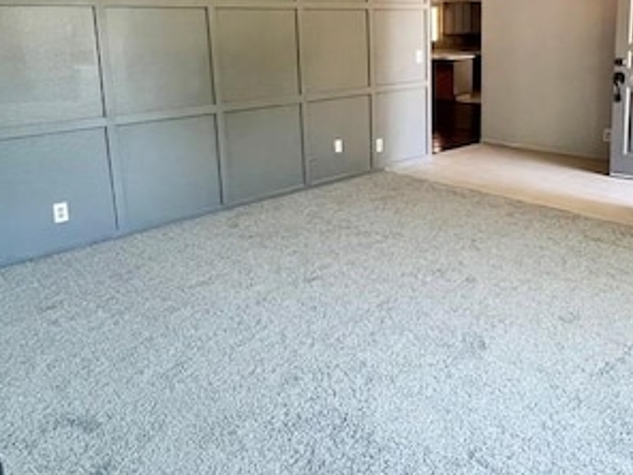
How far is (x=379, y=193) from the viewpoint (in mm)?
4625

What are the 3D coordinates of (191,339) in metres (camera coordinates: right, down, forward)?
(-0.54, 0.42, 2.65)

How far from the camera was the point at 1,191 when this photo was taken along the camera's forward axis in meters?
3.46

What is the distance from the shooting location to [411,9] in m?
5.15

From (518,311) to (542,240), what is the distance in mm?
970

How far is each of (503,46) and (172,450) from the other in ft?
18.2

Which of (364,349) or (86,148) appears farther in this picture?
(86,148)

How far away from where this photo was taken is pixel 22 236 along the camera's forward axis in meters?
3.61

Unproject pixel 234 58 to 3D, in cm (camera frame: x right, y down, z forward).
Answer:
(-63, -142, 414)

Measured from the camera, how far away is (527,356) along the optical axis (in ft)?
7.60

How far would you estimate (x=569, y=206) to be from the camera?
13.3ft

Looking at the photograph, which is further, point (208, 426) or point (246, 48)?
point (246, 48)

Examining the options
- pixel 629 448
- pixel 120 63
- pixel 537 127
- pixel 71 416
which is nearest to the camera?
pixel 629 448

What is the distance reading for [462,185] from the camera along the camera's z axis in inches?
186

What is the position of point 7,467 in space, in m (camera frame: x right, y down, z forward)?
(-0.96, 0.69, 2.00)

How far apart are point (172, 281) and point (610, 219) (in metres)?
2.96

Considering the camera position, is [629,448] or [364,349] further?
[364,349]

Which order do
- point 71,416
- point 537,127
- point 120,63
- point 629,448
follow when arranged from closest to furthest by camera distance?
point 629,448
point 71,416
point 120,63
point 537,127

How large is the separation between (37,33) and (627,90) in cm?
470

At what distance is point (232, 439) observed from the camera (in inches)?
79.6

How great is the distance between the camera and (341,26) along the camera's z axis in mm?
4690

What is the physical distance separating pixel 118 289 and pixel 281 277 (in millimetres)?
871

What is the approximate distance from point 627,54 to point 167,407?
4592 millimetres
